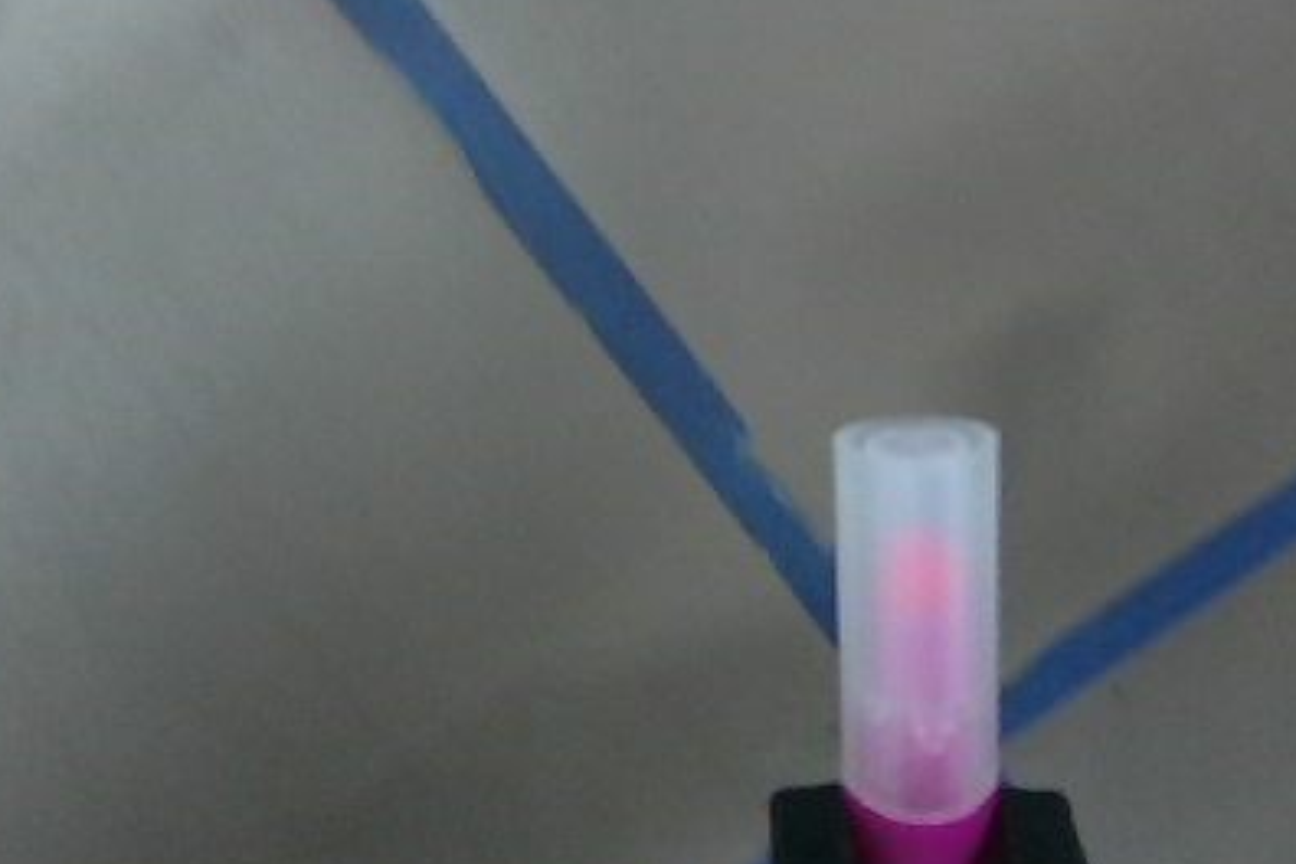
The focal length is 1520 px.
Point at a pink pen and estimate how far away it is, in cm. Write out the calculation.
Location: (911, 479)
Edges: (842, 769), (996, 769)
Apparent size = 996 - 842 = 154 px
Physical size: about 1.5 cm
Distance = focal length * physical size / apparent size = 1520 * 1.5 / 154 = 14.8 cm
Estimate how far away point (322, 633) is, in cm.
23.3
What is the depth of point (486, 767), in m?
0.240
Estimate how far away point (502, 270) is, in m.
0.226
